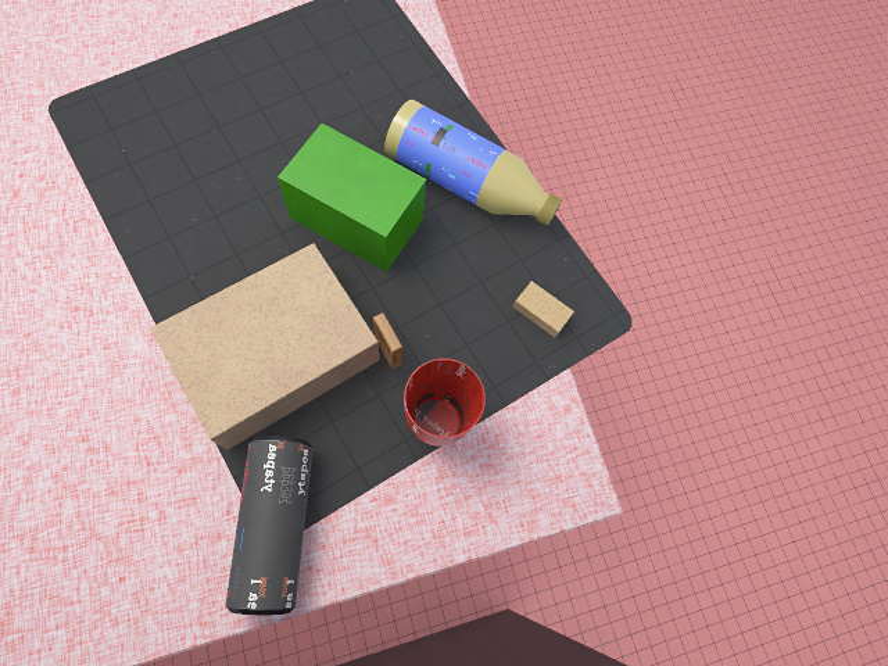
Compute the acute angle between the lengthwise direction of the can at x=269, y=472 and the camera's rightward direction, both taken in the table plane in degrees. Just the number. 88
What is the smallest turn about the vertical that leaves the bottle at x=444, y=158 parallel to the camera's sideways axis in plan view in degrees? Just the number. 31
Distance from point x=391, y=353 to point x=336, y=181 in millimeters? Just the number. 168
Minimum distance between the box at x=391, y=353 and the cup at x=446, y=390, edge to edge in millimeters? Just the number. 34
